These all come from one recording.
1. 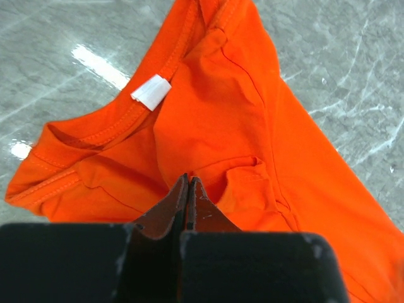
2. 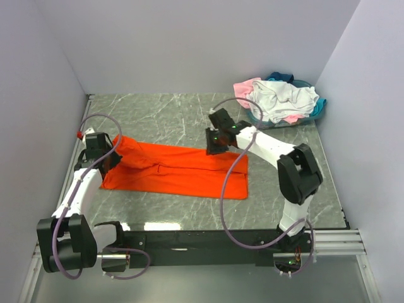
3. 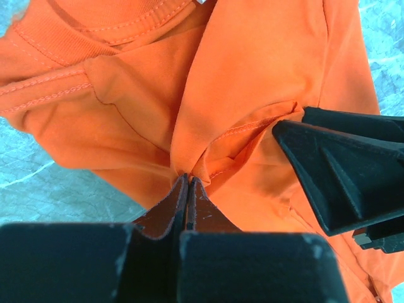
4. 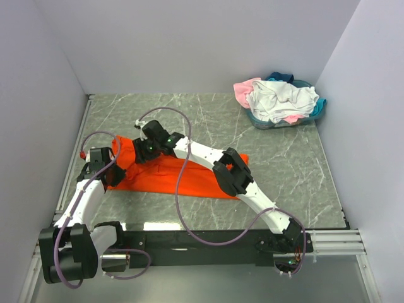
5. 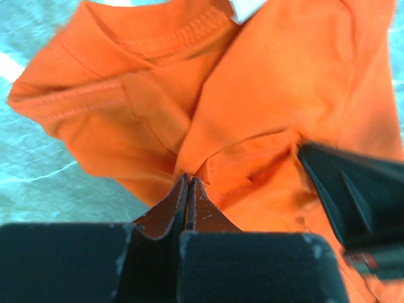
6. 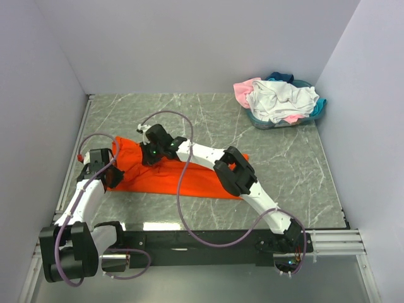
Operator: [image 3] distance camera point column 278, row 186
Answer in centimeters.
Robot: 22.8cm
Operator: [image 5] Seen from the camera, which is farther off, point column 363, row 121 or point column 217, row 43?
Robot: point column 363, row 121
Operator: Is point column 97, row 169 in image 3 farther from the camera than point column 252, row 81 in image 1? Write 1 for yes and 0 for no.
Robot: 0
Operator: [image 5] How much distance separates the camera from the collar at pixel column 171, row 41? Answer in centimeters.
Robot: 15.1cm
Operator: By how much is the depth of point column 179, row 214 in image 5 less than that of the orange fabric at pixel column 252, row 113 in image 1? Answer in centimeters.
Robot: 15.2cm
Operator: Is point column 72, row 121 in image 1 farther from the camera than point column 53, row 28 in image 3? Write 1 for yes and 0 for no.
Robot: 1
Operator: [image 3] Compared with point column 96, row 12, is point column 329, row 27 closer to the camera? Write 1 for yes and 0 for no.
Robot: 0
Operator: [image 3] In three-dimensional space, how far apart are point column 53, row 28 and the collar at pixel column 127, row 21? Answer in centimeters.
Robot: 3.9cm
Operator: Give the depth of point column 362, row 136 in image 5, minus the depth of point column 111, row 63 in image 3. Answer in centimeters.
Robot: 10.6cm
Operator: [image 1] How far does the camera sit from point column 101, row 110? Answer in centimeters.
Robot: 20.8cm
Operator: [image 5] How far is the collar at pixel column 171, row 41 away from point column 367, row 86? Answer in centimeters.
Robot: 17.6cm
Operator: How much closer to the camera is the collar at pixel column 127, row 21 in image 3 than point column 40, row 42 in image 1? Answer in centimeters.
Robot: 4.6cm
